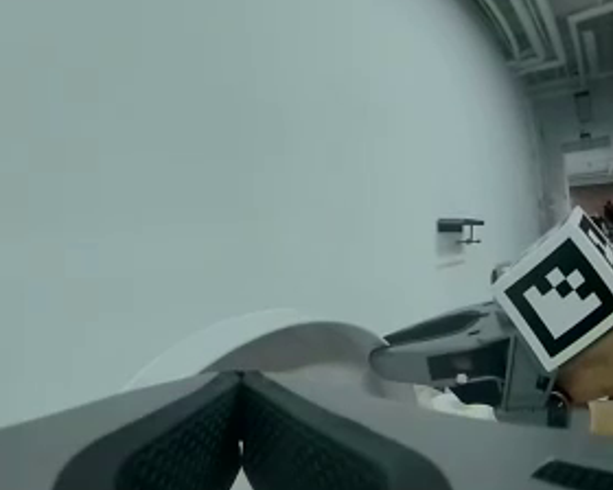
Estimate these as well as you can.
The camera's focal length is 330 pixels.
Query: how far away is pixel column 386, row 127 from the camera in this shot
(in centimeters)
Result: 97.4 centimeters
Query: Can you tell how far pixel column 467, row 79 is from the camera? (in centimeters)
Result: 162.9 centimeters
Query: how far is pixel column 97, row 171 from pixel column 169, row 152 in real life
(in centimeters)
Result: 12.6 centimeters
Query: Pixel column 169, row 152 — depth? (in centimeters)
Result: 49.6 centimeters
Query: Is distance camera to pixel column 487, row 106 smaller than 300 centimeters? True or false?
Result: true
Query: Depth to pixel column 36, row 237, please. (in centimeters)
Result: 35.5 centimeters
